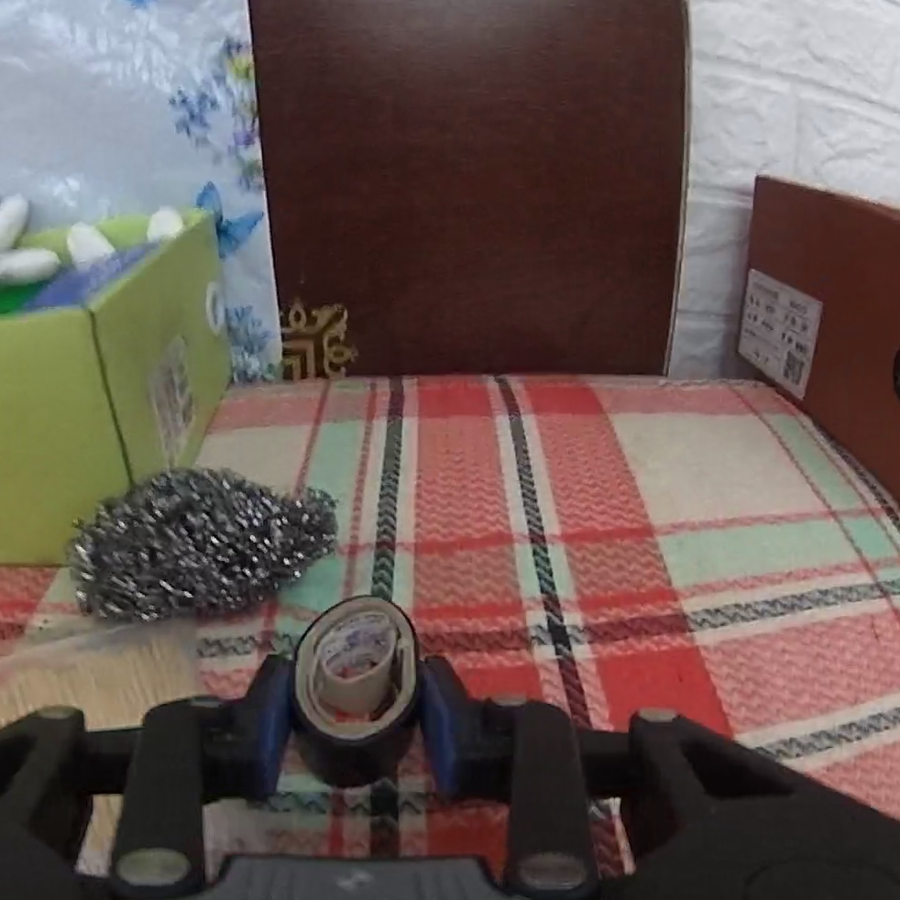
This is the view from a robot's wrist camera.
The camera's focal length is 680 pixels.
An arrow drawn on the photo from the steel scourer to the dark tape roll points which way horizontally, left or right?
right
If the steel scourer started tipping sideways toward the dark tape roll, which side of the steel scourer, left or right as the camera sees it, would need a brace?
right
